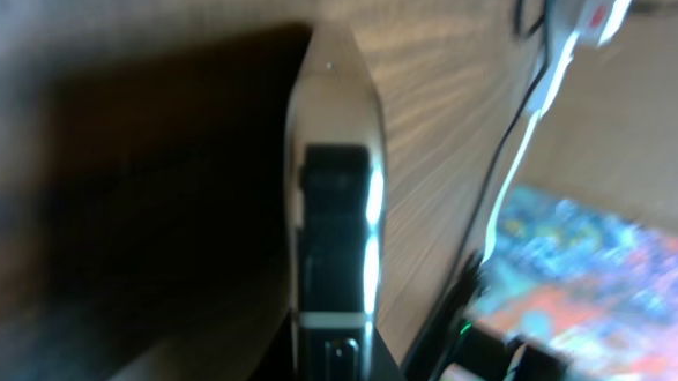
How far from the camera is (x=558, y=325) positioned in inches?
41.79

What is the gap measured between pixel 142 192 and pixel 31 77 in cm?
2.3

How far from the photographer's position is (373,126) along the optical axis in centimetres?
5.3

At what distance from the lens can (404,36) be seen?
123 millimetres

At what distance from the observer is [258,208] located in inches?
3.57

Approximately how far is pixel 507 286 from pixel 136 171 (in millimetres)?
1199

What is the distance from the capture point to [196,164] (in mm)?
70

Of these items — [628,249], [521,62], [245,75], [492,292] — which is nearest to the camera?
[245,75]

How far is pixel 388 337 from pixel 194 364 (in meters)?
0.22

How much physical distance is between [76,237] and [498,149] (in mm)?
400

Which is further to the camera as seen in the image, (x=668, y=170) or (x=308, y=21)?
(x=668, y=170)

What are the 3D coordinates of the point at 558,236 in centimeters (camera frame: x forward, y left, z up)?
(93.9, -54.8, -11.4)

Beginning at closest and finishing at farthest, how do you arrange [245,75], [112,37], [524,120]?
[112,37] < [245,75] < [524,120]

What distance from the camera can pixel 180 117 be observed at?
2.50 inches

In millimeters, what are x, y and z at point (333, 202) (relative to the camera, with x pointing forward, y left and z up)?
(51, 1, -2)

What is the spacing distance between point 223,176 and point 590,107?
895mm

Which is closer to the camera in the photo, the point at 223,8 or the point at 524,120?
the point at 223,8

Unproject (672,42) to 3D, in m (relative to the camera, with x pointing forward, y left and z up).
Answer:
(0.657, -0.586, 0.261)

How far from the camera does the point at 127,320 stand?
70 mm

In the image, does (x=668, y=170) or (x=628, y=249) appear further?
(x=628, y=249)

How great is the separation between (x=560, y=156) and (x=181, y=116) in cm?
94.7

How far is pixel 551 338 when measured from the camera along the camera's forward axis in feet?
3.56

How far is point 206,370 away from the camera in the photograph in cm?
9.7
